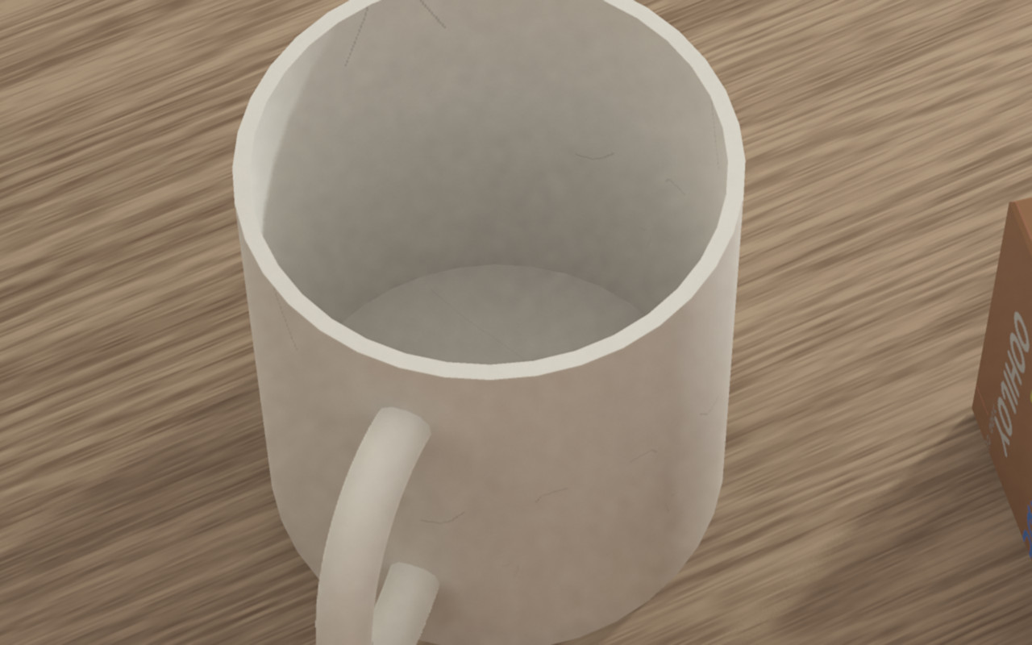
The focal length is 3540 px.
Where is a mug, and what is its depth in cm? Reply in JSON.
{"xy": [490, 254], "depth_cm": 71.3}
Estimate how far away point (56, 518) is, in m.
0.689
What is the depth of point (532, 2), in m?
0.645
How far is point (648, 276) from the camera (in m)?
0.697
